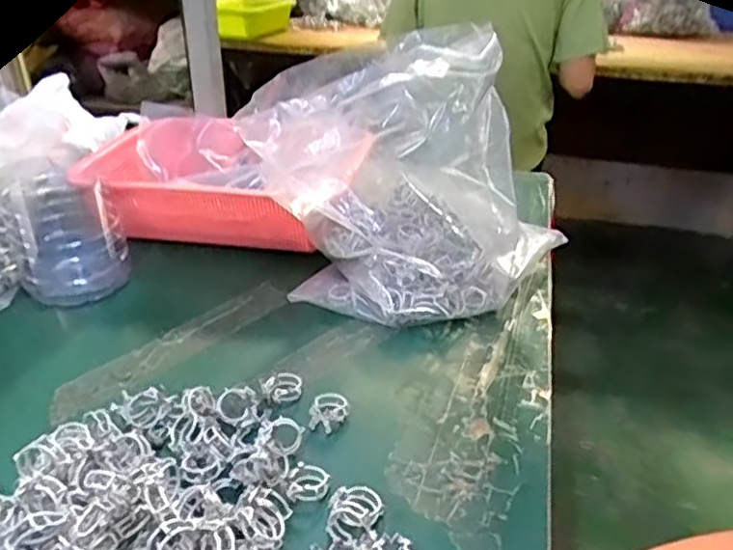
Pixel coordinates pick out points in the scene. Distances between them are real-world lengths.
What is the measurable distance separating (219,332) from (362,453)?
0.633 ft

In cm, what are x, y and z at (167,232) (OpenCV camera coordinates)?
(-20.6, -4.4, 67.8)

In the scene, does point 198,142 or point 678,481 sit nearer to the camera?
point 198,142

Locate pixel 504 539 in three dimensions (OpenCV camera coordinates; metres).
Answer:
(0.080, 0.153, 0.378)

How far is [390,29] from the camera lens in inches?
50.57

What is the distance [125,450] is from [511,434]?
253mm

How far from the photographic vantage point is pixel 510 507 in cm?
40.1

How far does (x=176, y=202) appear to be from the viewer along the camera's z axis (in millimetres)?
654

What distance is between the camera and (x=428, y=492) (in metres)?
0.412

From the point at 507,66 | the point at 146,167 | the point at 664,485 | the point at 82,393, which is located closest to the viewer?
the point at 82,393

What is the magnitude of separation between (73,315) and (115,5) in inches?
62.16

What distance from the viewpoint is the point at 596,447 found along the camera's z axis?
4.537 ft

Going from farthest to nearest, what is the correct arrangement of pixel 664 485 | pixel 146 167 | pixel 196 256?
pixel 664 485 → pixel 146 167 → pixel 196 256

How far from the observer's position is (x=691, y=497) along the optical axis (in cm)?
127.0

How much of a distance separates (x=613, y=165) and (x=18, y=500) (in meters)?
1.983

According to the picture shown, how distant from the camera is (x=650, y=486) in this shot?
51.42 inches

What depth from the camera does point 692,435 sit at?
147.8 centimetres

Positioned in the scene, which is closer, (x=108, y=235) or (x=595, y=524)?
(x=108, y=235)

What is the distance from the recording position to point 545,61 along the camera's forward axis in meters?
1.110

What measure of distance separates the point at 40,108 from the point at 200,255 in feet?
0.841

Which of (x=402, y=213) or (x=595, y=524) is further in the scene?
(x=595, y=524)

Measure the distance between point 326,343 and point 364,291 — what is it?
5.7cm

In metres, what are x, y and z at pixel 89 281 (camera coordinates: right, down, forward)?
(-0.266, 0.006, 0.628)
